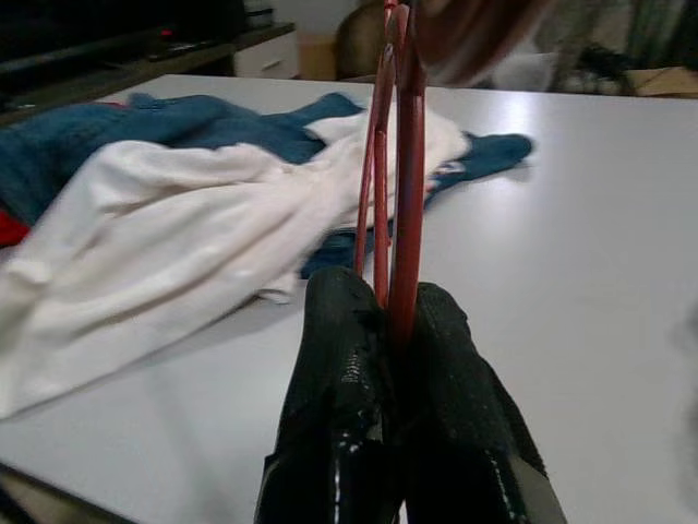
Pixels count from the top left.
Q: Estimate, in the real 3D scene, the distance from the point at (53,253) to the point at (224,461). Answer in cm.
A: 17.2 cm or so.
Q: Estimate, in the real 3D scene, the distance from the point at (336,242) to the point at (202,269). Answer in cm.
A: 8.8 cm or so.
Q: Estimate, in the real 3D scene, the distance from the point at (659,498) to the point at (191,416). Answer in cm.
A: 21.2 cm or so.
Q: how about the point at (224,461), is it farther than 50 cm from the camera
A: No
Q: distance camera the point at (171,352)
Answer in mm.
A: Looks like 258 mm.
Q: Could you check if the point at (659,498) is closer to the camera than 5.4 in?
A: No
